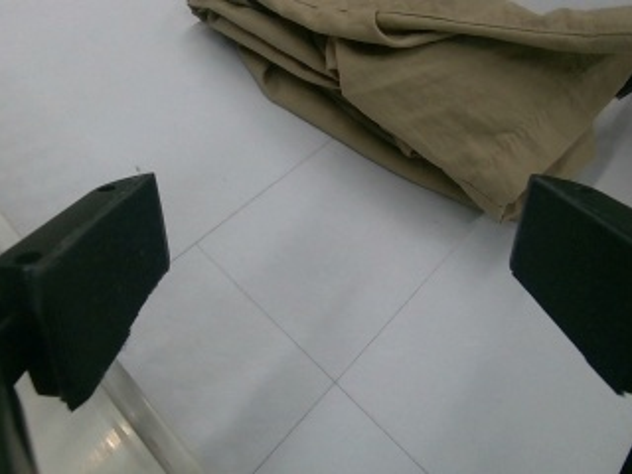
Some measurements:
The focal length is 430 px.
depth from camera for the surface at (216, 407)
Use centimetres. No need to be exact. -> 17 cm.
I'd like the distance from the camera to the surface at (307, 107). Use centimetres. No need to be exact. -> 25 cm.
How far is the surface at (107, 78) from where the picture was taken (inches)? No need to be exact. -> 10 in.
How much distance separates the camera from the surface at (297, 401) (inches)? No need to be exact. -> 7 in.
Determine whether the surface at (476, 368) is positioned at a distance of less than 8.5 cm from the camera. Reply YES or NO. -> NO.
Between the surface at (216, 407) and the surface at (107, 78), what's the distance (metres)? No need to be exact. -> 0.20 m.
